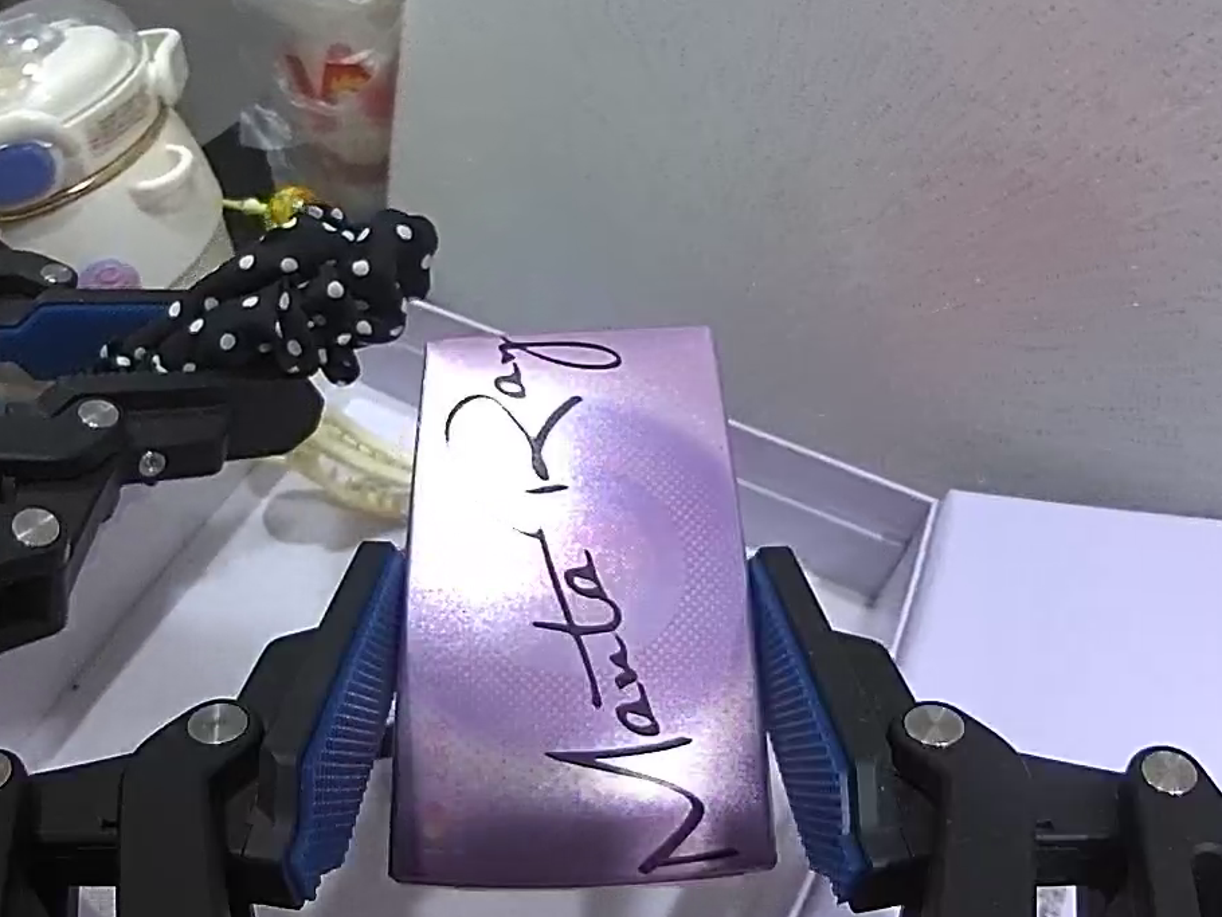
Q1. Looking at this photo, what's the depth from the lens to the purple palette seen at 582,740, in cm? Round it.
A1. 10 centimetres from the camera.

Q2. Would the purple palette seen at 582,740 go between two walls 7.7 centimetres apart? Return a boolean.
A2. True

